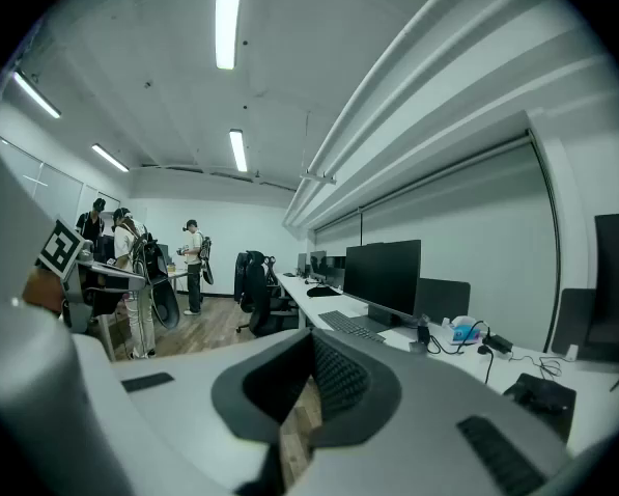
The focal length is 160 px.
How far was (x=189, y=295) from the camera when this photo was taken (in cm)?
242.8

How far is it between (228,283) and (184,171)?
3.631 m

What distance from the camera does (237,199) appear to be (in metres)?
4.126

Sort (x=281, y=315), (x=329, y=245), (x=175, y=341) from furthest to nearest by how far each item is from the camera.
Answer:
(x=329, y=245) → (x=175, y=341) → (x=281, y=315)

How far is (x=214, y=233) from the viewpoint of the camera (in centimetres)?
382.0

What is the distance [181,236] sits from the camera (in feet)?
11.624

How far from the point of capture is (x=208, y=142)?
2709mm

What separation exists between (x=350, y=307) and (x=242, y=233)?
372.2 centimetres

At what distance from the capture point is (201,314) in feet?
8.217

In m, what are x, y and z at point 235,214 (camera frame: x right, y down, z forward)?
(-2.031, -0.938, 4.057)

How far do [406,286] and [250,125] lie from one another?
320.2 cm

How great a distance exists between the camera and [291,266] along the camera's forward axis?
14.159ft

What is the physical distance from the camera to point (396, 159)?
1.120m

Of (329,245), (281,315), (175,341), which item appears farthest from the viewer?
(329,245)

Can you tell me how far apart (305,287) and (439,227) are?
59.95 inches

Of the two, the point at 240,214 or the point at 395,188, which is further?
the point at 240,214

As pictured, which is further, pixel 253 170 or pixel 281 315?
pixel 253 170

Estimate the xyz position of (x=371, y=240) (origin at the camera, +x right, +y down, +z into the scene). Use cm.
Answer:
(70.5, -9.0, 170.4)

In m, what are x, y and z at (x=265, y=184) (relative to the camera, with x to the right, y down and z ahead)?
(-1.305, -1.920, 4.441)

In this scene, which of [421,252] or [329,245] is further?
[329,245]

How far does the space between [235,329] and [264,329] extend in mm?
1195

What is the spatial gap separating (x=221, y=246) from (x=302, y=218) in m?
2.278

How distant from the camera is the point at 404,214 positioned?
1.266m
